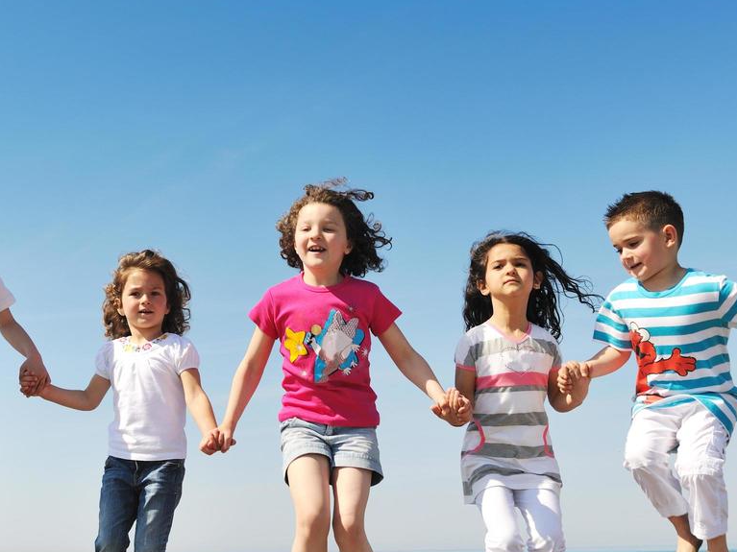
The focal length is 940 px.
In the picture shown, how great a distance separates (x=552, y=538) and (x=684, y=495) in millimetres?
774

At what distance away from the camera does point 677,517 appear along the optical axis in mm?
5007

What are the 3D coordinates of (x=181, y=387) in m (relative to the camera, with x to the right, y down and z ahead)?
(-1.08, 0.65, 5.39)

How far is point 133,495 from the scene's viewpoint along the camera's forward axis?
519 centimetres

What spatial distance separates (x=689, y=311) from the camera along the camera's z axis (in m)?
5.21

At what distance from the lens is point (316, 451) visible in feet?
15.9

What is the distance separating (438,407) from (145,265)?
200 centimetres

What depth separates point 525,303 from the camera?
5442 millimetres

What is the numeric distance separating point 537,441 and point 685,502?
2.70 feet

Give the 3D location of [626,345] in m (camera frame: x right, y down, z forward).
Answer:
(1.44, 0.39, 5.36)

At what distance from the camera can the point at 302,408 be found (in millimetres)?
4986

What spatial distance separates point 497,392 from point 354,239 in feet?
4.00

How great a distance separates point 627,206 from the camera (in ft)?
18.3

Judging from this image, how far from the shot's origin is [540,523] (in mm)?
4863

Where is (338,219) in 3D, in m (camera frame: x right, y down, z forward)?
(-0.17, -0.32, 5.38)

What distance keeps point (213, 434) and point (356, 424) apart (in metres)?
0.77

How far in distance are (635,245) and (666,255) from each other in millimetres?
181

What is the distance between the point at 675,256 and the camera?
550 centimetres
